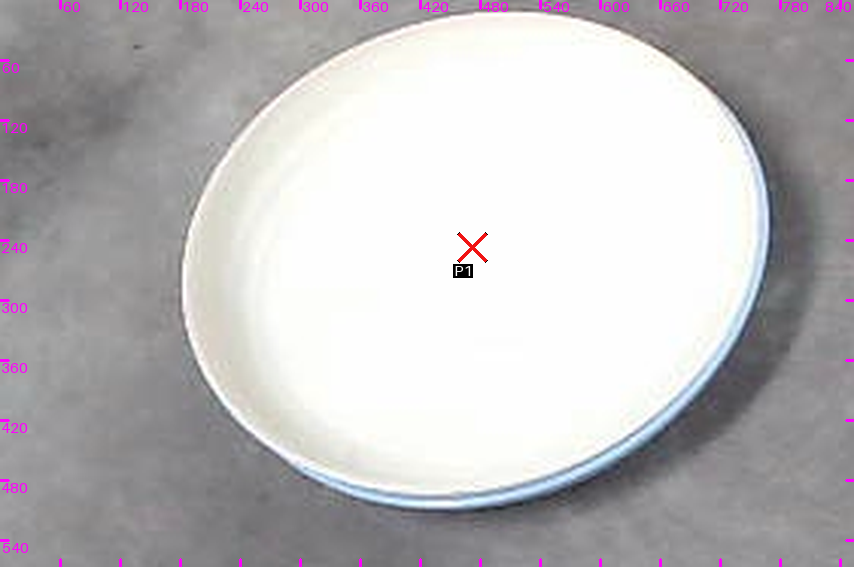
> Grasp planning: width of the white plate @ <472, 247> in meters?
0.197 metres
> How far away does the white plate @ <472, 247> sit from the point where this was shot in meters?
0.497 metres
